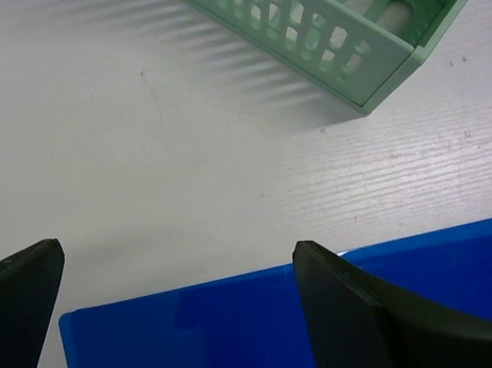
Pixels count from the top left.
Question: Say whether the green rack at (354, 15) is less than 0.059 metres from the pincer tips.
Answer: Nope

